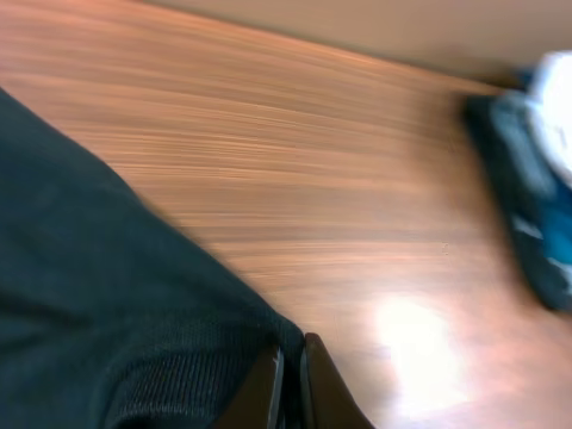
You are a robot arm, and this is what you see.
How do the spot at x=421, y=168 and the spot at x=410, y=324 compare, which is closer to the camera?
The spot at x=410, y=324
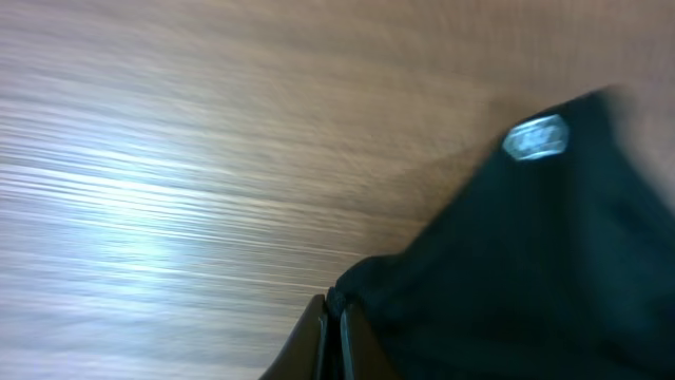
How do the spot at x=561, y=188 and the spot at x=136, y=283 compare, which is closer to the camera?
The spot at x=136, y=283
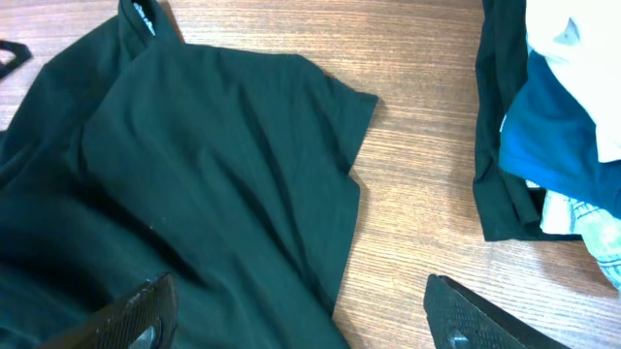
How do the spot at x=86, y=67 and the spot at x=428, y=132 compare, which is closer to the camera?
The spot at x=428, y=132
